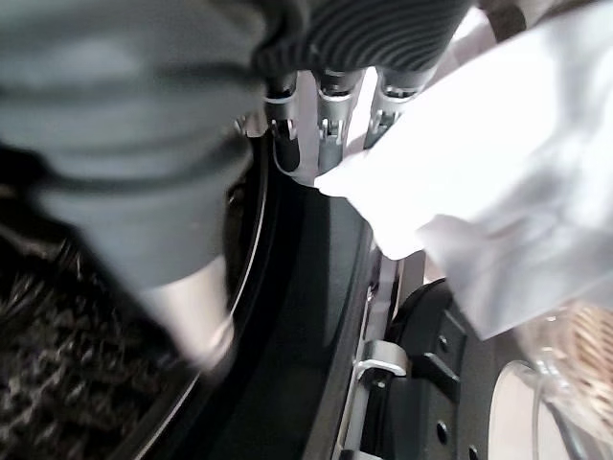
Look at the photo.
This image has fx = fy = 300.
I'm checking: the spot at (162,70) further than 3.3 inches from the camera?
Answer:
no
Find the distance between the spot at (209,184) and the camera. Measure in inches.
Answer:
2.6 inches
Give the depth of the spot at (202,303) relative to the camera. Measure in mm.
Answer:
95 millimetres
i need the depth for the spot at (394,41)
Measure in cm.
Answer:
6.4 centimetres
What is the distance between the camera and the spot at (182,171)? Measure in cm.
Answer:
6.2 centimetres
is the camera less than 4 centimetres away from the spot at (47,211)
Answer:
no
